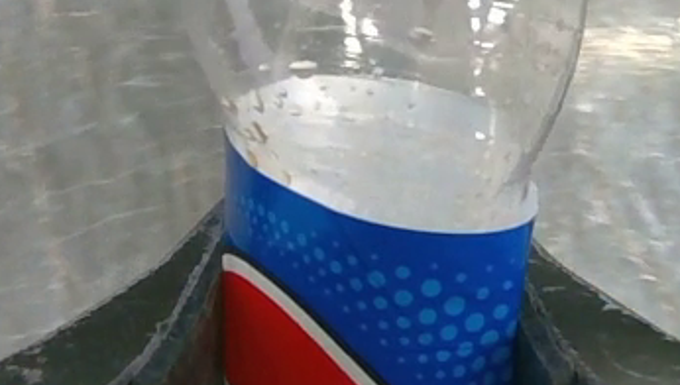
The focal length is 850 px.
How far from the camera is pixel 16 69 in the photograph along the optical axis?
0.968 ft

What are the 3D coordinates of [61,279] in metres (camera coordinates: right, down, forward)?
(-0.093, 0.029, 0.292)

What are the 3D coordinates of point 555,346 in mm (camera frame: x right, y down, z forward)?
(21, 15, 85)

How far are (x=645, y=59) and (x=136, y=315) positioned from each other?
232mm

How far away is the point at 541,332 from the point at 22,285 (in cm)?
24.1

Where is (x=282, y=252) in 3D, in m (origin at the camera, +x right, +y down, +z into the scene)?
(-0.007, 0.007, 0.099)

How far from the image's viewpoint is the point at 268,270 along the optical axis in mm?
102

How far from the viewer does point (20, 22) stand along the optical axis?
295mm

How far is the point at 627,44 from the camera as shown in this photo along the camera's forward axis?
0.281 m

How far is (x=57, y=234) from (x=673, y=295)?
0.674ft

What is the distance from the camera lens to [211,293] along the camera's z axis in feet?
0.337

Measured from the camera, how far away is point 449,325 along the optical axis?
0.317ft

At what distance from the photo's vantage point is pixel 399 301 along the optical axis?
9.5cm

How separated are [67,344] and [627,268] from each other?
228 millimetres

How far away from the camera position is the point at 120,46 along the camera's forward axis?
0.293 metres

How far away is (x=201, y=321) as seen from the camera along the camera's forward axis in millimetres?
95
